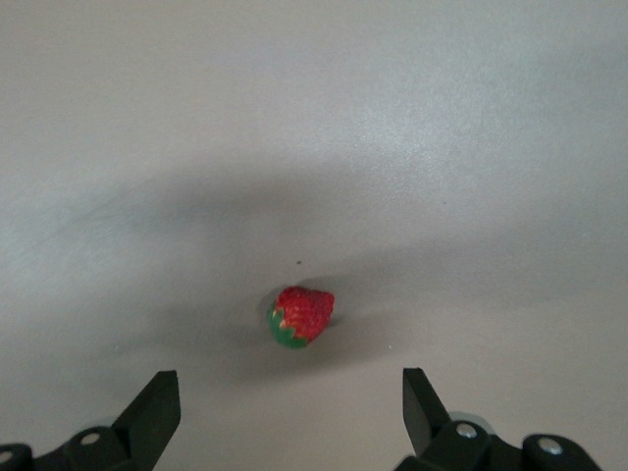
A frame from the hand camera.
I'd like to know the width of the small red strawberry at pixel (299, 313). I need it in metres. 0.033
